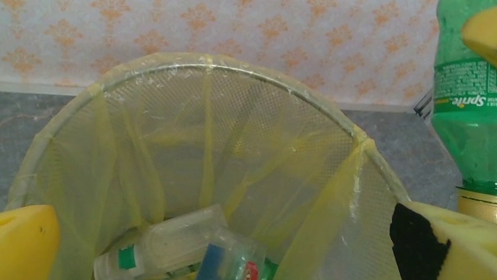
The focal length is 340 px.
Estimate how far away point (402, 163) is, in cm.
69.7
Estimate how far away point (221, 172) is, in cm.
39.8
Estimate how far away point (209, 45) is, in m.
0.631
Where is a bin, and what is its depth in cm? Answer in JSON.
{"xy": [179, 133], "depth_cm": 33.9}
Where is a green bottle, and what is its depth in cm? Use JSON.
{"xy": [466, 119], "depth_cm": 19.9}
